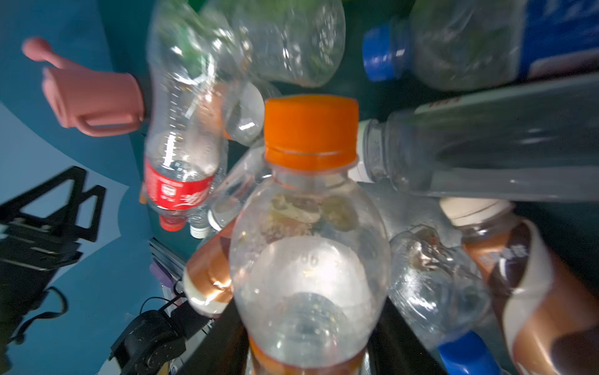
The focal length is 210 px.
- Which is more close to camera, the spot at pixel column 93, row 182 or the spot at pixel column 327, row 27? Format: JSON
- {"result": "spot at pixel column 327, row 27"}
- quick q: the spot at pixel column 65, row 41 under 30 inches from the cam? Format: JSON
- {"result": true}
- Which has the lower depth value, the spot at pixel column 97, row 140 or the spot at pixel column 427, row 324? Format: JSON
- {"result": "spot at pixel column 427, row 324"}
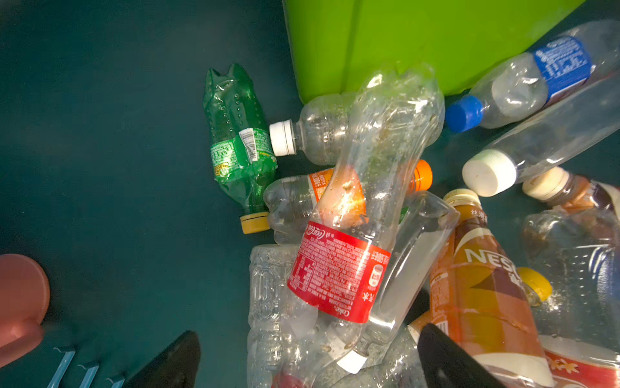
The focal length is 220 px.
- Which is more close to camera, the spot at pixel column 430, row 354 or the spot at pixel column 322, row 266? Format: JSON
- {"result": "spot at pixel column 430, row 354"}
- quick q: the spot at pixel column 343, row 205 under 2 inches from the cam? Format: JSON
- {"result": false}
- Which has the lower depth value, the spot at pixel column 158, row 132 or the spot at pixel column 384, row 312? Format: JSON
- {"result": "spot at pixel column 384, row 312"}
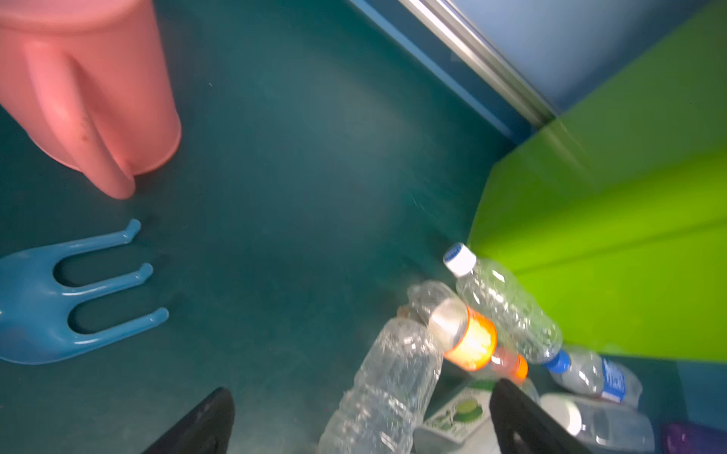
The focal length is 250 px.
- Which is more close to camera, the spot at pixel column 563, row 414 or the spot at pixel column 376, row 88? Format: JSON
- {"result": "spot at pixel column 563, row 414"}
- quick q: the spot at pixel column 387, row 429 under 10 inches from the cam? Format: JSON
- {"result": true}
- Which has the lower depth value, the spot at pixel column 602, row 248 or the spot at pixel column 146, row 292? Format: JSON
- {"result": "spot at pixel column 146, row 292"}
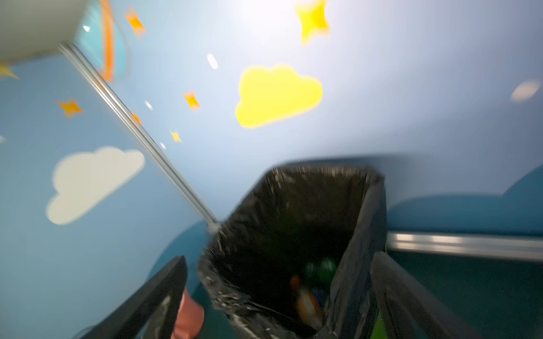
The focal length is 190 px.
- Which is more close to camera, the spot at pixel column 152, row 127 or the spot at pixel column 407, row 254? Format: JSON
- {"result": "spot at pixel column 407, row 254"}
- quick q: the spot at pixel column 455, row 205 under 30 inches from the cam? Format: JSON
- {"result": true}
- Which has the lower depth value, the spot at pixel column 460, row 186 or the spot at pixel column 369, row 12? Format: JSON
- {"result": "spot at pixel column 369, row 12"}
